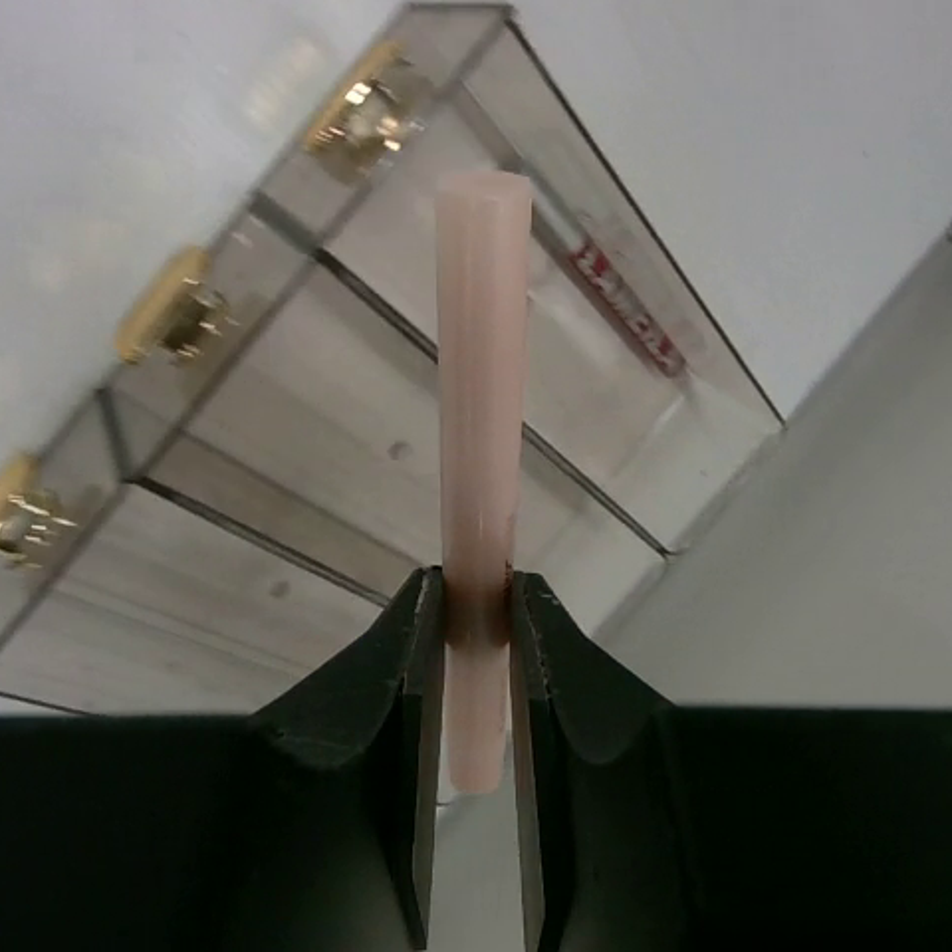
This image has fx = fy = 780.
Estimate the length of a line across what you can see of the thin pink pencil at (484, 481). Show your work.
Real span ≈ 1.2 cm
Opposite edges: (441, 481), (518, 481)
Span in the image = 518 - 441 = 77 px
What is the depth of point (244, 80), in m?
0.232
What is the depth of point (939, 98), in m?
0.381
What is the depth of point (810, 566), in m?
0.480
